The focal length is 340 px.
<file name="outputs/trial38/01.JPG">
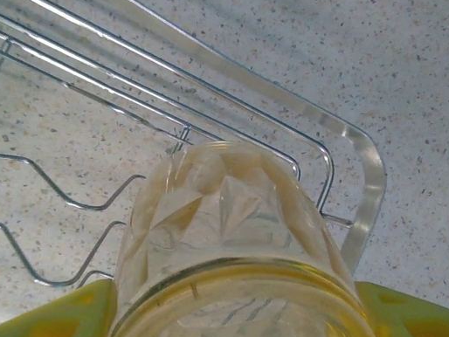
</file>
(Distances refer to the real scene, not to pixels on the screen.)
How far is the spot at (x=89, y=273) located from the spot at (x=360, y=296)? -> 191 millimeters
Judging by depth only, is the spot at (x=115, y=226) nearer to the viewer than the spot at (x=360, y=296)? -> nope
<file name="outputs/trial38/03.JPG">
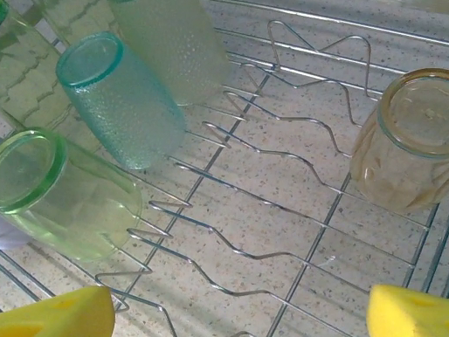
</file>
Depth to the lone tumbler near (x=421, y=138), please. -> 182 millimeters
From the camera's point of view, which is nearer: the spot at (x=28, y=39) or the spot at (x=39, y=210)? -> the spot at (x=39, y=210)
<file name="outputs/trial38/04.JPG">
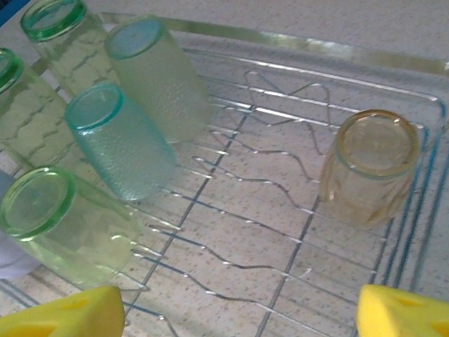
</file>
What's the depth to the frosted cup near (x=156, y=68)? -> 308 millimeters
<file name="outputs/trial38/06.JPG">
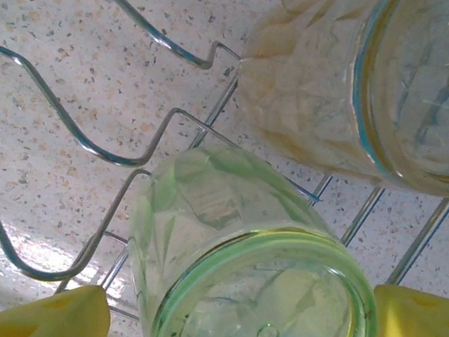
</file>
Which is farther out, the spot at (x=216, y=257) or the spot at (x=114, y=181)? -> the spot at (x=114, y=181)
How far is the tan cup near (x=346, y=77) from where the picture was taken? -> 75 millimeters
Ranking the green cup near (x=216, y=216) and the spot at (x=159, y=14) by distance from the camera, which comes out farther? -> the spot at (x=159, y=14)
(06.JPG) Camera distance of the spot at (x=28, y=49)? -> 153 millimeters
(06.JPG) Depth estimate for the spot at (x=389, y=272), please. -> 205 millimeters
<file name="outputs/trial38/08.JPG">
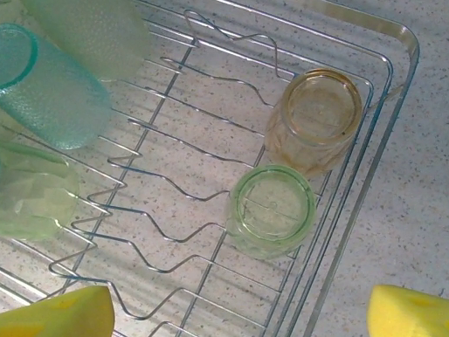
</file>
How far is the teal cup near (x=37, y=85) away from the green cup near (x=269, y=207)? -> 187 millimeters
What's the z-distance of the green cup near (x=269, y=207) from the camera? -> 220 millimeters
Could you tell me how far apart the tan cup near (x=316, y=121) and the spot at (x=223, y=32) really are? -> 191 millimeters
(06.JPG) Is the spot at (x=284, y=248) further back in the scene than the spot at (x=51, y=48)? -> nope
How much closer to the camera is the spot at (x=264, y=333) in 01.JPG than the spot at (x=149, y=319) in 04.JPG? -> 225 millimeters
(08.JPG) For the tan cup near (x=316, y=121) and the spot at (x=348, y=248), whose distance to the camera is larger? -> the spot at (x=348, y=248)
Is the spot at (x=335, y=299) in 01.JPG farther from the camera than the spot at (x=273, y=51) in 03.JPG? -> nope
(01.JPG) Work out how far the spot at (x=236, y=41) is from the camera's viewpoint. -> 241 millimeters
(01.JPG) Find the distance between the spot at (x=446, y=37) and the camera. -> 269 millimeters
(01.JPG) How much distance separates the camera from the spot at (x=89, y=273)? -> 222 millimeters
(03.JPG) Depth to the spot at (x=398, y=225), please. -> 257 millimeters
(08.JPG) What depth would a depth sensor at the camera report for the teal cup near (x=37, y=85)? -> 249 millimeters
